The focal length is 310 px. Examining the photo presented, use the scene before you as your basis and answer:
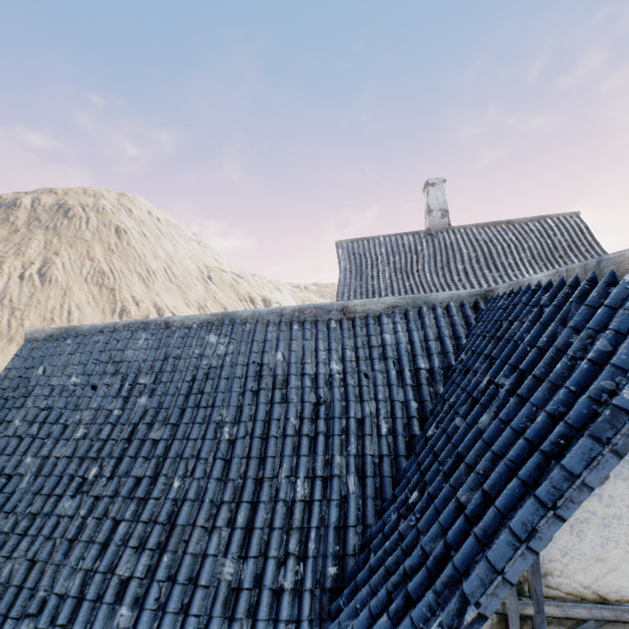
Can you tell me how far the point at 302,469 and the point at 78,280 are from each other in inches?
2662

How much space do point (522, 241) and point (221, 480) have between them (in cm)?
1408

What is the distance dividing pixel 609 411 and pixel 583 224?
15.3 m

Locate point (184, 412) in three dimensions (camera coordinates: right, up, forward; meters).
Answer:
(-1.72, -1.29, 4.16)

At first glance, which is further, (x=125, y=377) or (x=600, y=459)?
(x=125, y=377)

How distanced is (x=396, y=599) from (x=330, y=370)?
7.72 feet

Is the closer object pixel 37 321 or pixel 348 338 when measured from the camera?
pixel 348 338

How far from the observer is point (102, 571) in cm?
305

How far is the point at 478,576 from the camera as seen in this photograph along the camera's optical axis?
154 cm

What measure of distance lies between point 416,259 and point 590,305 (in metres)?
11.6

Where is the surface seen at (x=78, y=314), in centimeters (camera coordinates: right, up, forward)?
(-3739, -8, 4975)

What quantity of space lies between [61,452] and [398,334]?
4661 millimetres

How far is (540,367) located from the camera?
2184 mm

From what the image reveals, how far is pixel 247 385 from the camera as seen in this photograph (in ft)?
13.6

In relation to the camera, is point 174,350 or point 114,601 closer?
point 114,601

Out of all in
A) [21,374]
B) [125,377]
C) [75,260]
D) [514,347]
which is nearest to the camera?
[514,347]

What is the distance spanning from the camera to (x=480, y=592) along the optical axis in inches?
59.6

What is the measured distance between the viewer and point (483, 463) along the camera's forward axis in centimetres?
206

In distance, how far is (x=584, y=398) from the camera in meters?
1.66

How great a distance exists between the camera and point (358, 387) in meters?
3.90

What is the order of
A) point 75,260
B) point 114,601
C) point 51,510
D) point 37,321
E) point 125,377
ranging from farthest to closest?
point 75,260, point 37,321, point 125,377, point 51,510, point 114,601

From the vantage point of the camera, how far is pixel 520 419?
2020 mm

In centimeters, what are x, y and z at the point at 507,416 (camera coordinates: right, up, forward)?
(134, -71, 219)
